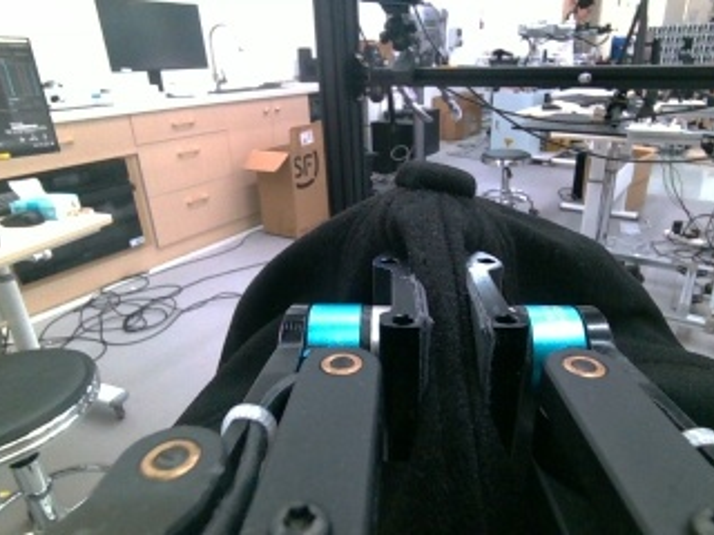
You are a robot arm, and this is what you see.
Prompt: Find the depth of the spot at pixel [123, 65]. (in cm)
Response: 267.3 cm, roughly.

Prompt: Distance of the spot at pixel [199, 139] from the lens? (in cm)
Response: The depth is 274.7 cm.

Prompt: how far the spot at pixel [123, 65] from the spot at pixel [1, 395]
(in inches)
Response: 89.9 in or so.

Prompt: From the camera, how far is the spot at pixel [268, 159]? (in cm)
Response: Estimated at 288.2 cm.

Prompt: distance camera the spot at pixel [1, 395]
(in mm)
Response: About 912 mm from the camera.

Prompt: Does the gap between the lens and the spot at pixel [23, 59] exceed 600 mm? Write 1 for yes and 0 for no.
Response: 1

